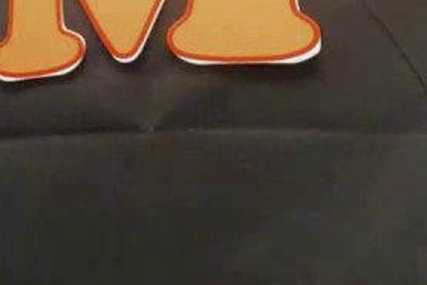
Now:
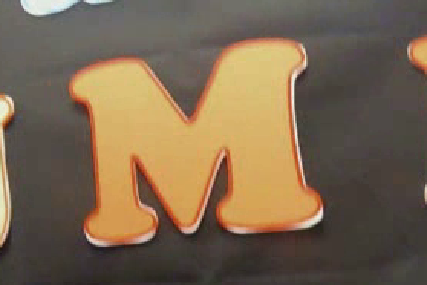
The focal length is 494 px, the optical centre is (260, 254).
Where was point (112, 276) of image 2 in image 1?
[25, 125]
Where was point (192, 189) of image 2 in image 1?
[135, 6]
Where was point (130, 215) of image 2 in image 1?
[50, 41]
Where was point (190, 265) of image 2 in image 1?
[128, 113]
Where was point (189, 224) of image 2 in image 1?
[127, 52]
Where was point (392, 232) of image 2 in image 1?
[414, 88]
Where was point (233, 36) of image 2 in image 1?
out of view
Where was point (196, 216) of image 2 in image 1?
[138, 41]
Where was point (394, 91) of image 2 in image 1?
out of view
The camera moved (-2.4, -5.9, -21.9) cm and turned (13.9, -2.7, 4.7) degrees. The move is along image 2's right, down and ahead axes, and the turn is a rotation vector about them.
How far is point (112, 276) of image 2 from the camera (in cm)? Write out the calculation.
Same point in image 1: (25, 125)
Lens distortion: too large to triangulate
Depth ≈ 78.0 cm
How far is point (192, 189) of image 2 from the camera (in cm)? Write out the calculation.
Same point in image 1: (135, 6)
Lens distortion: too large to triangulate
Depth ≈ 74.2 cm
